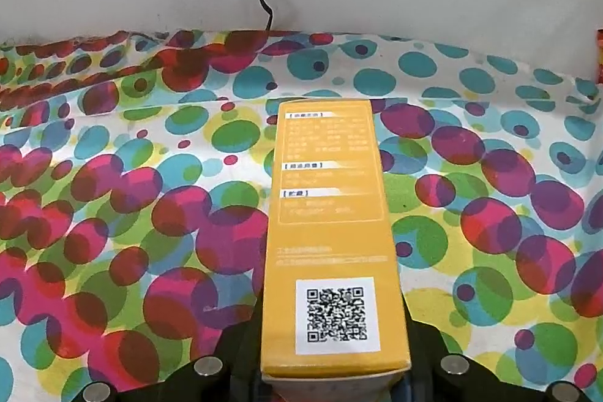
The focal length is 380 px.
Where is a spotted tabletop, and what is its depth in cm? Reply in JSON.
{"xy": [24, 272], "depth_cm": 13.2}
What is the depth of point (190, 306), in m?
0.128
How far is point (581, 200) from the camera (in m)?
0.154
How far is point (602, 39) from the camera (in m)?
0.205
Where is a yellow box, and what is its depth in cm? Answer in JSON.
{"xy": [332, 235], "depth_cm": 8.9}
